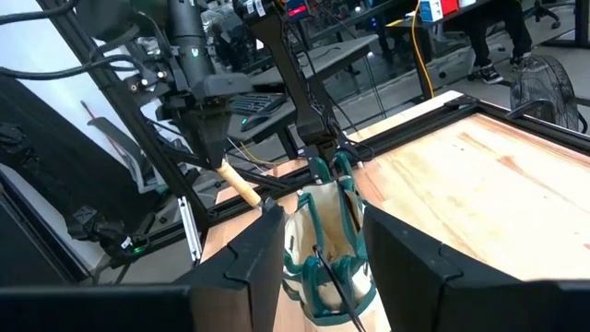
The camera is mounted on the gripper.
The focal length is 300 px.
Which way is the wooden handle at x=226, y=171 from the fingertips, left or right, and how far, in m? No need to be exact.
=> Left by 0.12 meters
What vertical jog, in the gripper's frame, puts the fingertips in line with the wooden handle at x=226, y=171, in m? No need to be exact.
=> Down by 0.10 meters
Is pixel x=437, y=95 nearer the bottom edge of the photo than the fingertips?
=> No
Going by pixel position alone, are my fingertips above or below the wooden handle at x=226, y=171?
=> Below
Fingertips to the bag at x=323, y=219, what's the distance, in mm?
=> 294 millimeters
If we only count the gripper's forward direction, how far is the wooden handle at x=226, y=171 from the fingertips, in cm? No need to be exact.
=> 29 centimeters
